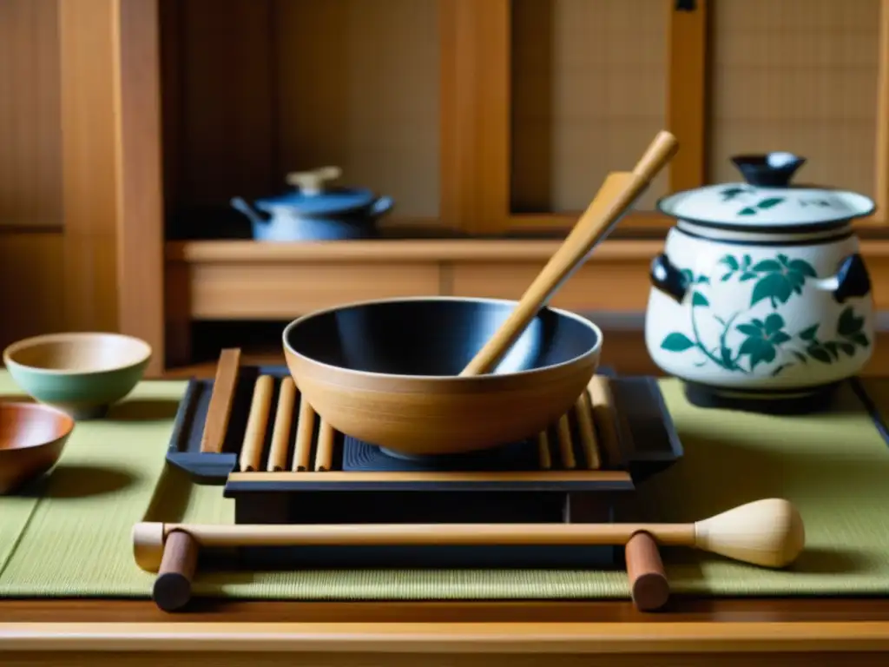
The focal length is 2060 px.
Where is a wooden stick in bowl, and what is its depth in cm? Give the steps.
Location: (576, 247)
Edges: (468, 375), (670, 135)
Apparent size = sqrt((670 - 468)**2 + (375 - 135)**2) = 314 px
Physical size ~ 26.2 cm
Depth = focal length * physical size / apparent size = 2060 * 26.2 / 314 = 171.9 cm
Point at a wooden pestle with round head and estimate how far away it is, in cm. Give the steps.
Location: (714, 535)
Edges: (133, 535), (805, 535)
Apparent size = 805 - 133 = 672 px
Physical size ~ 51.9 cm
Depth = focal length * physical size / apparent size = 2060 * 51.9 / 672 = 159.1 cm
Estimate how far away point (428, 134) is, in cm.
245.6
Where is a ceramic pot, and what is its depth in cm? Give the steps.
Location: (761, 290)
Edges: (743, 406), (782, 153)
Apparent size = sqrt((782 - 743)**2 + (406 - 153)**2) = 256 px
Physical size ~ 23.8 cm
Depth = focal length * physical size / apparent size = 2060 * 23.8 / 256 = 191.5 cm
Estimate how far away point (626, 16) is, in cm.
240.6
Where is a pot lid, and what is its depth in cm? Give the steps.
Location: (767, 198)
Edges: (658, 201), (872, 200)
Apparent size = sqrt((872 - 658)**2 + (201 - 200)**2) = 214 px
Physical size ~ 20.0 cm
Depth = focal length * physical size / apparent size = 2060 * 20.0 / 214 = 192.5 cm
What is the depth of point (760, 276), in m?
1.90
